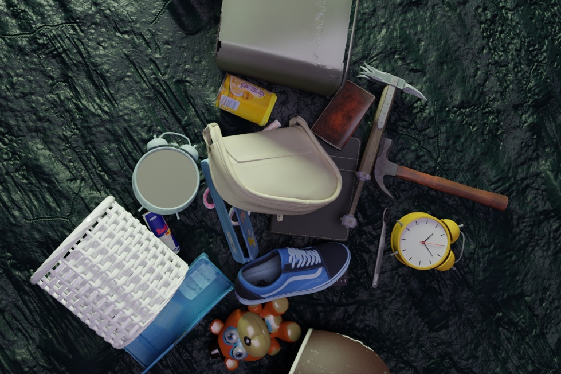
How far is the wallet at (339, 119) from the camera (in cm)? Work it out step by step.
Edge pixels: (362, 88), (324, 141)
Actual size ≈ 12.4 cm
Size in the image = √((362 − 324)² + (141 − 88)²) = 65 px
Focal length ≈ 530 px
Depth = focal length × actual size ÷ size in the image = 530 × 12.4 ÷ 65 = 101.1 cm
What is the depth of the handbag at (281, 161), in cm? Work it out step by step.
Edge pixels: (209, 167), (338, 168)
Actual size ≈ 23.5 cm
Size in the image = √((338 − 209)² + (168 − 167)²) = 129 px
Depth = focal length × actual size ÷ size in the image = 530 × 23.5 ÷ 129 = 96.6 cm
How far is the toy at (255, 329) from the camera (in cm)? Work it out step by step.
Edge pixels: (210, 355), (297, 323)
Actual size ≈ 17.6 cm
Size in the image = √((297 − 210)² + (355 − 323)²) = 93 px
Depth = focal length × actual size ÷ size in the image = 530 × 17.6 ÷ 93 = 100.3 cm
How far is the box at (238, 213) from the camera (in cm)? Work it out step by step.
Edge pixels: (207, 159), (245, 263)
Actual size ≈ 20.7 cm
Size in the image = √((245 − 207)² + (263 − 159)²) = 111 px
Depth = focal length × actual size ÷ size in the image = 530 × 20.7 ÷ 111 = 98.8 cm
